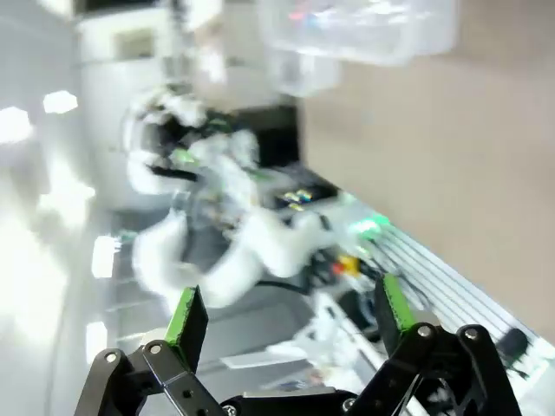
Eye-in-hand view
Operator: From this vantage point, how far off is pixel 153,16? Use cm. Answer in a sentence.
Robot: The distance between the lens and pixel 153,16 is 432.2cm.
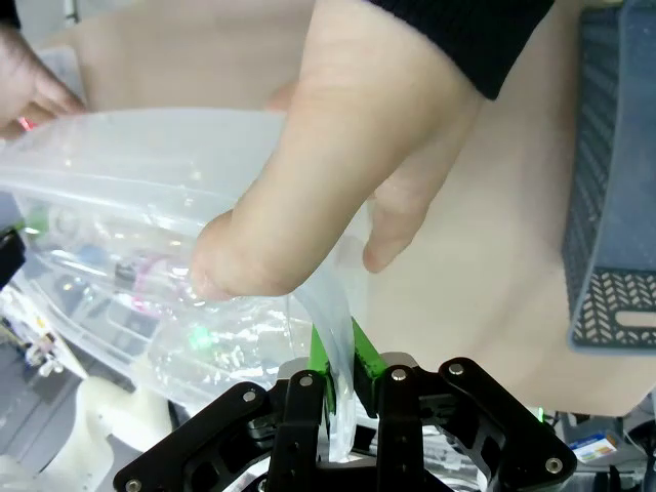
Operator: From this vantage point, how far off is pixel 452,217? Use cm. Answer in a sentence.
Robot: The distance between the lens and pixel 452,217 is 39.0cm.
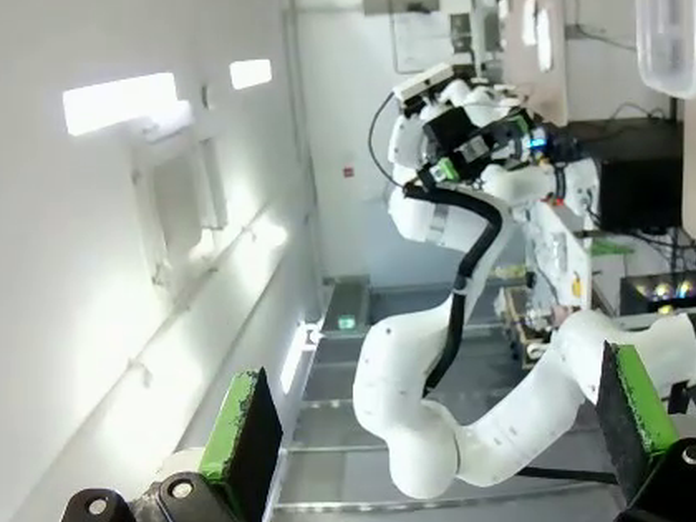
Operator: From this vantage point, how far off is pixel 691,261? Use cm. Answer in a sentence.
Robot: The distance between the lens and pixel 691,261 is 237.3cm.
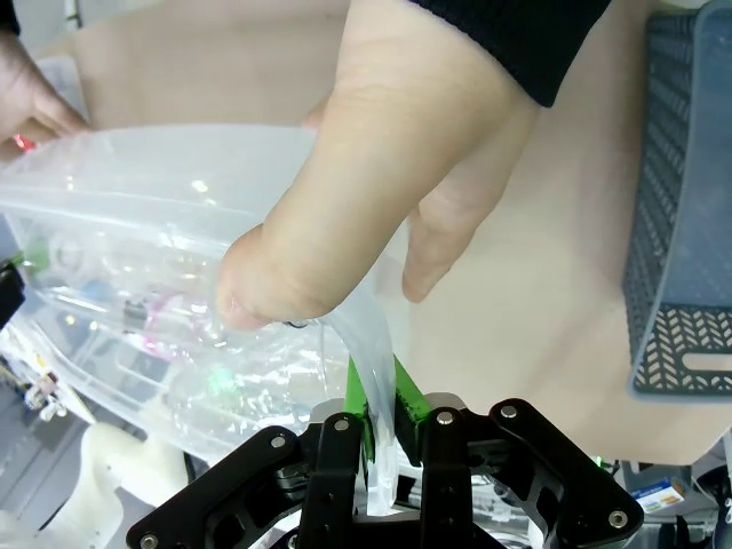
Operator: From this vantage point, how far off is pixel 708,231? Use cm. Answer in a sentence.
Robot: The distance between the lens and pixel 708,231 is 29.5cm.
